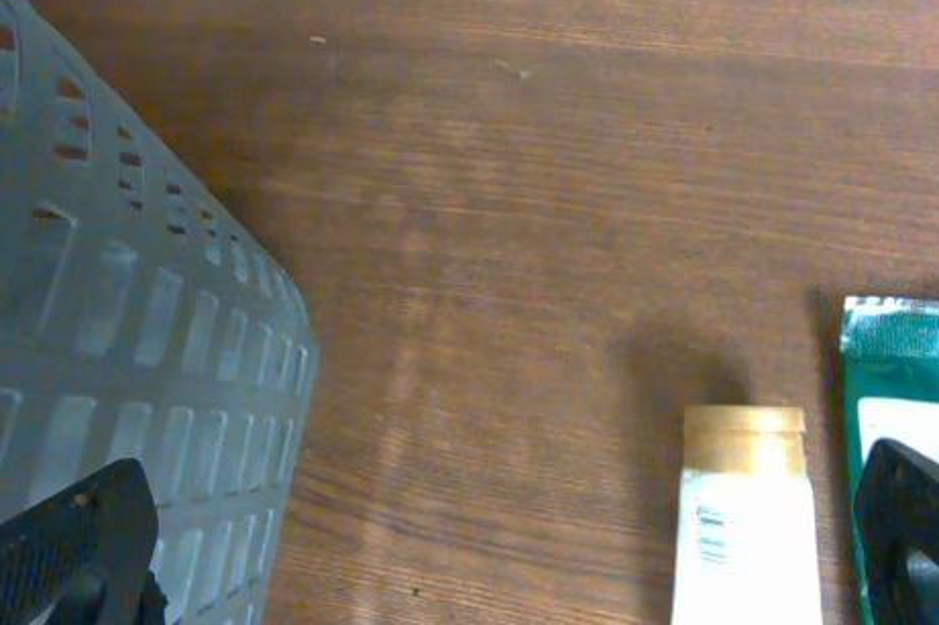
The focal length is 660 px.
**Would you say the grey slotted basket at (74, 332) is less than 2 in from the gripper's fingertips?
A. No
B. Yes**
A

